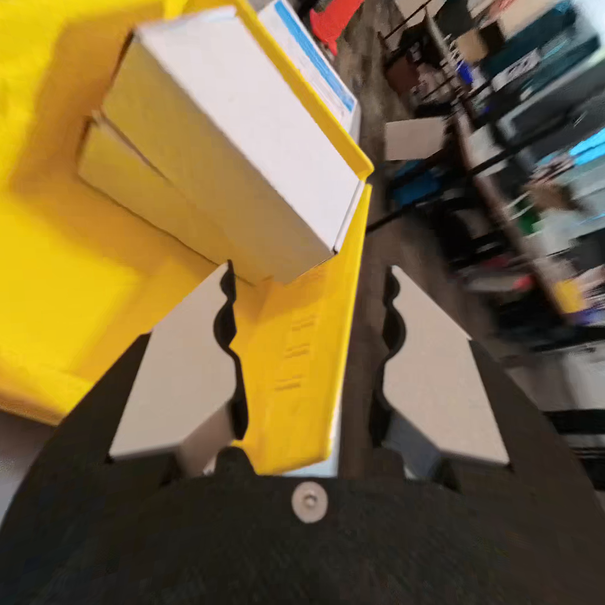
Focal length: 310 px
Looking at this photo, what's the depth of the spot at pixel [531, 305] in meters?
approx. 3.17 m
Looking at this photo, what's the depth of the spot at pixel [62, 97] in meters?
approx. 0.17 m
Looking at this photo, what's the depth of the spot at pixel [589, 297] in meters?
approx. 3.14 m
